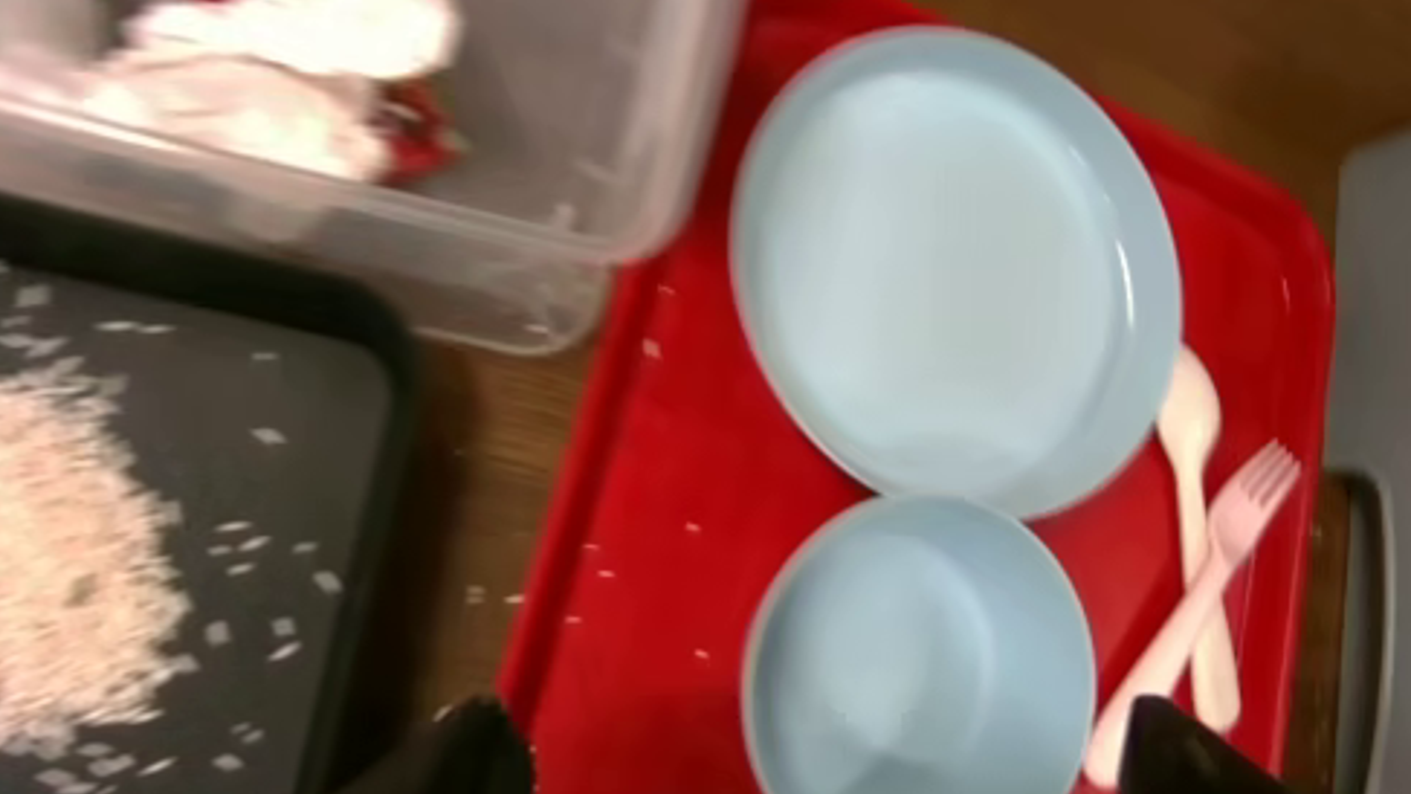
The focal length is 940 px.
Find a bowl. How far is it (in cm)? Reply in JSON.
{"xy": [919, 665], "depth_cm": 33.2}
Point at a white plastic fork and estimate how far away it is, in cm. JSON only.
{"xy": [1261, 485], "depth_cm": 39.0}
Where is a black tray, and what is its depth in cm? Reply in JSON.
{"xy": [288, 354], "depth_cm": 27.6}
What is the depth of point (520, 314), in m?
0.30
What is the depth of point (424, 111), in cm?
28.8
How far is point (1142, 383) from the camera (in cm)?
37.2
